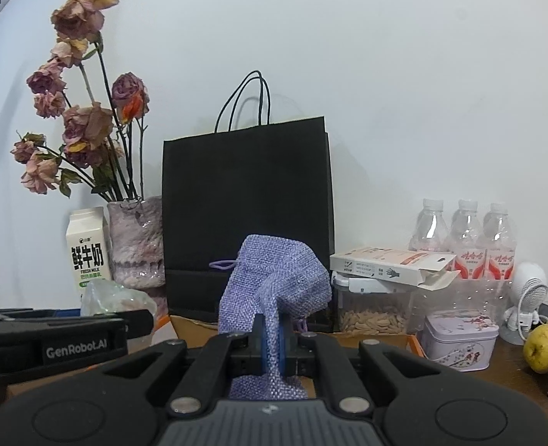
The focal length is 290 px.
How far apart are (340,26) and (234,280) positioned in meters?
0.48

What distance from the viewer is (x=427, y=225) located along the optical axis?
0.40 m

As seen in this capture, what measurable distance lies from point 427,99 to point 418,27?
0.15m

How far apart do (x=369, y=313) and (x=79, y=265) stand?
1.551ft

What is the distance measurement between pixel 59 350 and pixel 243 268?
0.389ft

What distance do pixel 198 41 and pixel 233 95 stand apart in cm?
16.9

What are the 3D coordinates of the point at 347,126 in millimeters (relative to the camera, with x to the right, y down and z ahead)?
(118, -158, 439)

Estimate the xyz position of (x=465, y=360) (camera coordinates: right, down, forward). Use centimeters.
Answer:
(26.1, 17.6, 28.9)

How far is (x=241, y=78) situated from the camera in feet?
1.56

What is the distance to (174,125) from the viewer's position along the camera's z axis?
1.700 ft

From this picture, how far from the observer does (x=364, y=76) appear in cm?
41.9

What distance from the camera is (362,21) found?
40.3 cm

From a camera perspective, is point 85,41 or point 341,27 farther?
point 341,27

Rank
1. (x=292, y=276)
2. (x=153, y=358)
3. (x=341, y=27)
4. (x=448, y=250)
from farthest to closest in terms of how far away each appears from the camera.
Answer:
(x=341, y=27) > (x=448, y=250) > (x=292, y=276) > (x=153, y=358)

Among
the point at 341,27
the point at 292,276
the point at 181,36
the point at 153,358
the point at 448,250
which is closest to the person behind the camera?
the point at 153,358

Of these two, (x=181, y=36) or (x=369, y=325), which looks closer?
(x=369, y=325)

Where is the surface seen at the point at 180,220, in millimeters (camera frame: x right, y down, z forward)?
(-139, -6, 411)

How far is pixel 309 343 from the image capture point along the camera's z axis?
94 millimetres

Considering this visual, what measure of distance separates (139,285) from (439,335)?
45.1 centimetres

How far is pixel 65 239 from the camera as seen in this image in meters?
0.65

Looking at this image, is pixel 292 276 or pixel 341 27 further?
pixel 341 27

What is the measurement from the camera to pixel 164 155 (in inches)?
16.19

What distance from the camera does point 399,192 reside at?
429mm
